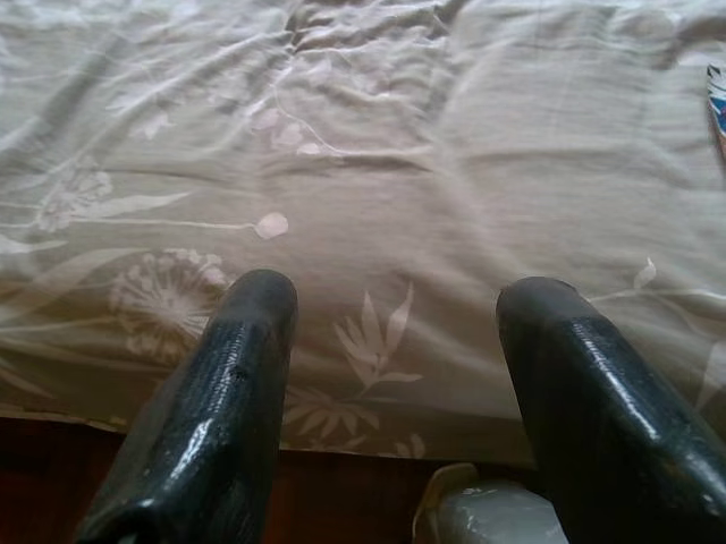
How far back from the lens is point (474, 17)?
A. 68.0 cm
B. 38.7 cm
B. 38.7 cm
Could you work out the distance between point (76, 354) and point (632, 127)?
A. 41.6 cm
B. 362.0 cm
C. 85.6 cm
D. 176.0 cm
A. 41.6 cm
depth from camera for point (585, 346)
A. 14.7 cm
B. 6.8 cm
B. 6.8 cm
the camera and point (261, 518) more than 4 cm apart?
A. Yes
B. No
A. Yes
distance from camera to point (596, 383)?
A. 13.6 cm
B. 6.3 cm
B. 6.3 cm
